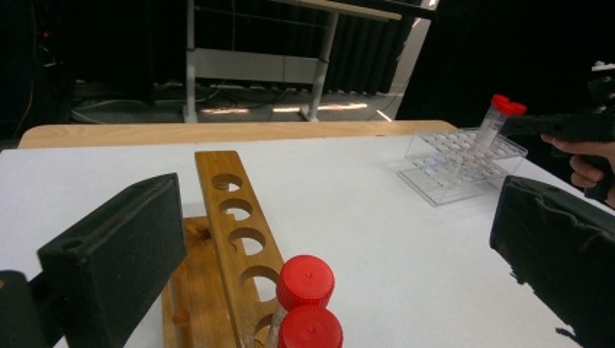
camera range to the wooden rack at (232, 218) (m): 0.215
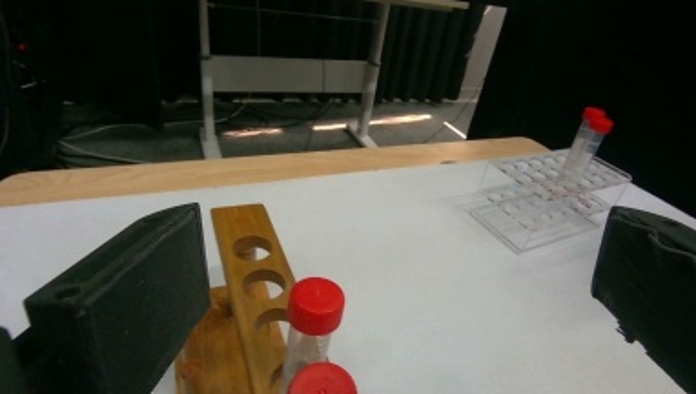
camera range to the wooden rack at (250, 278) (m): 0.218
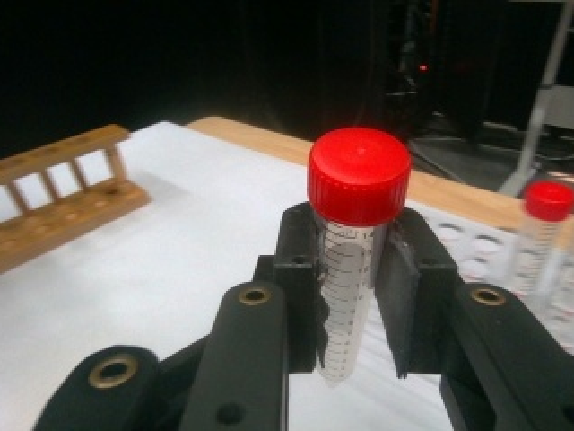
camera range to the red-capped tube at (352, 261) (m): 0.077
